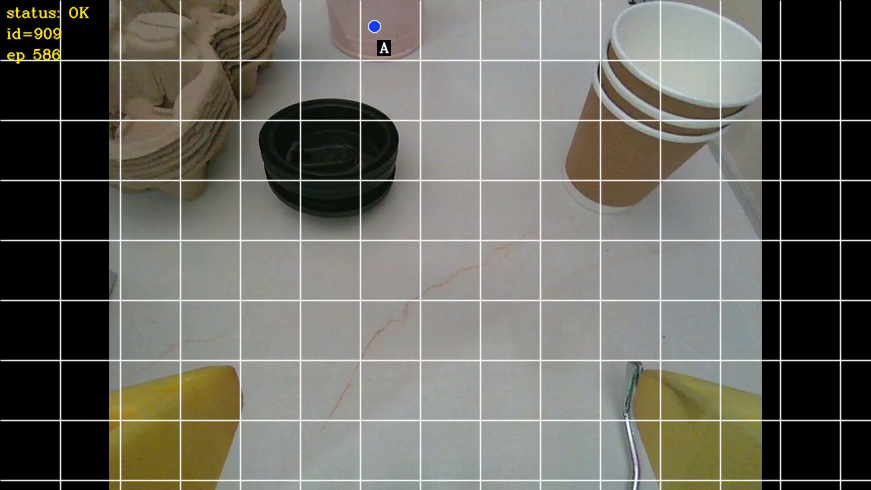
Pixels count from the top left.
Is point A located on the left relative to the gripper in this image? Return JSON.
{"answer": true}

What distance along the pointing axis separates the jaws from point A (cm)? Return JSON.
{"answer_cm": 32.9}

